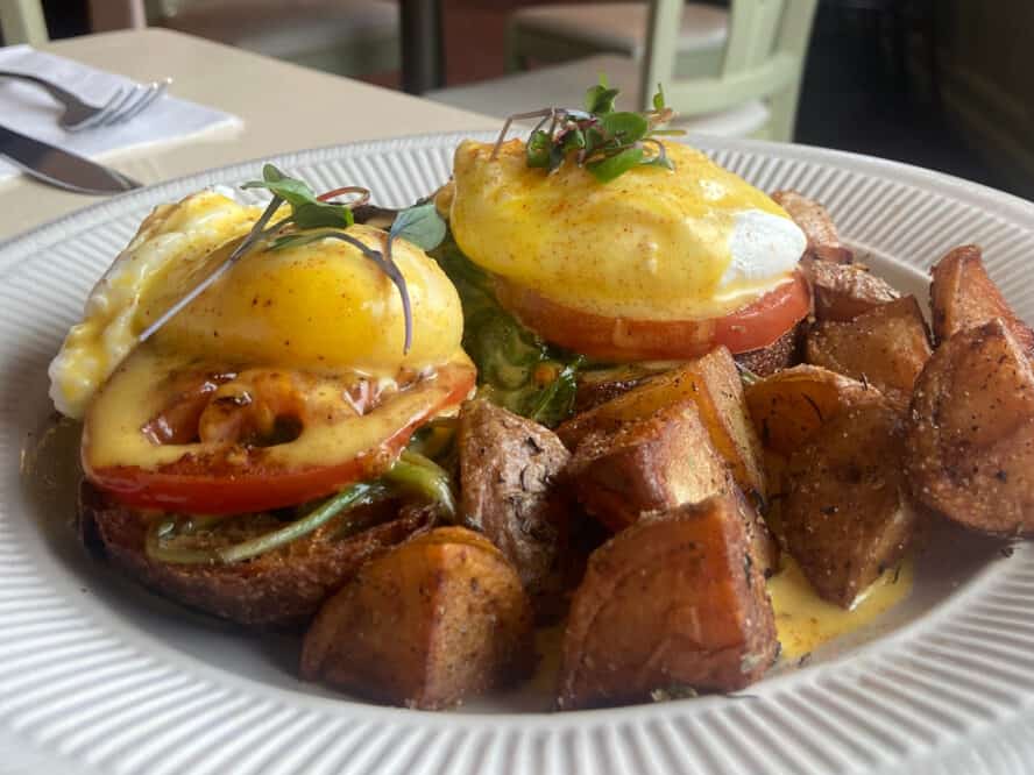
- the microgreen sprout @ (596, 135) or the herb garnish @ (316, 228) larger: The herb garnish
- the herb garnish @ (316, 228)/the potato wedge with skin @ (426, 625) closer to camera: The potato wedge with skin
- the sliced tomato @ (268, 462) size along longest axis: 74 millimeters
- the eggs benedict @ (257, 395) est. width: 83 millimeters
